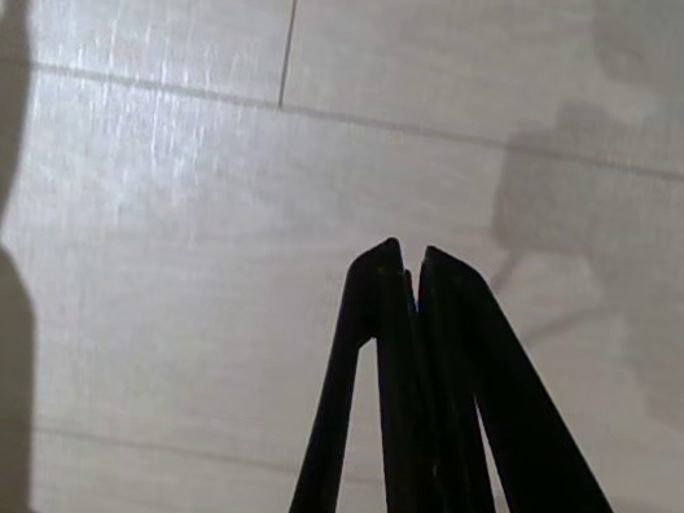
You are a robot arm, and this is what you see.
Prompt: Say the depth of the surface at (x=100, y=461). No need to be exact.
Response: 465 millimeters.

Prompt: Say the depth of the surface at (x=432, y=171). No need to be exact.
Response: 424 millimeters.

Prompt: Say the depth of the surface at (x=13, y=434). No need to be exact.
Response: 463 millimeters.

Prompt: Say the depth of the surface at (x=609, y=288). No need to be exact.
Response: 435 millimeters.

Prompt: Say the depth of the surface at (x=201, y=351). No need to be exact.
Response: 449 millimeters.

